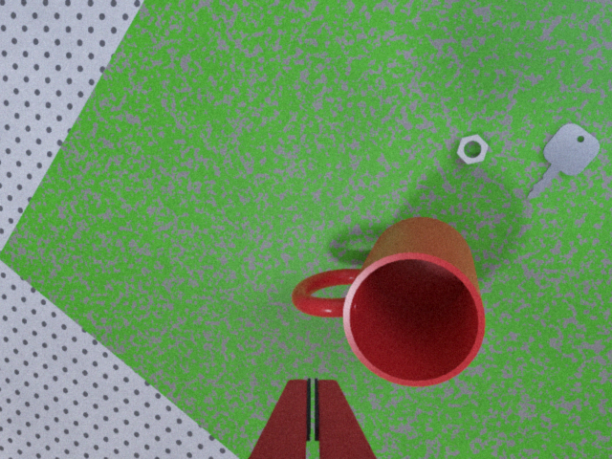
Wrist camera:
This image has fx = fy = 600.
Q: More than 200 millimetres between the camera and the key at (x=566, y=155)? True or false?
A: True
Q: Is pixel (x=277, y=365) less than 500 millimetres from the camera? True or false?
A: True
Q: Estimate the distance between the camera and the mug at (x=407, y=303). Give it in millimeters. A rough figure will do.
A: It's 389 millimetres away.
